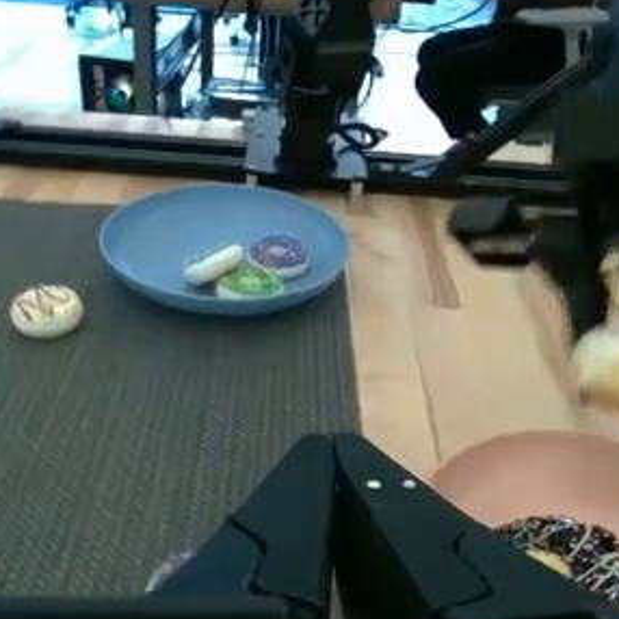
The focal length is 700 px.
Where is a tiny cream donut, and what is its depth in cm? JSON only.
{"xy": [46, 306], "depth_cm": 49.2}
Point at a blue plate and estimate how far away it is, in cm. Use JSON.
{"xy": [176, 224], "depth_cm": 63.1}
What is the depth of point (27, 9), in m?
5.221
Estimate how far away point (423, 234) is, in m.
0.672
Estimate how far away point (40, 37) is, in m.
4.682
